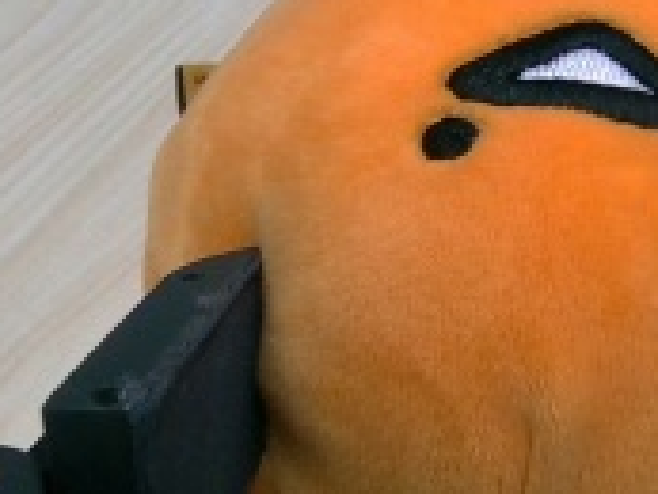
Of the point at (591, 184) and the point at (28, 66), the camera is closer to the point at (591, 184).
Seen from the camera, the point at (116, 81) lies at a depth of 26.3 cm.
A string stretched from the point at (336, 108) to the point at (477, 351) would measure 3.0 cm.
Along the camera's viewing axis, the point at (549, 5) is 9.5 cm out.
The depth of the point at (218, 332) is 7.7 cm.
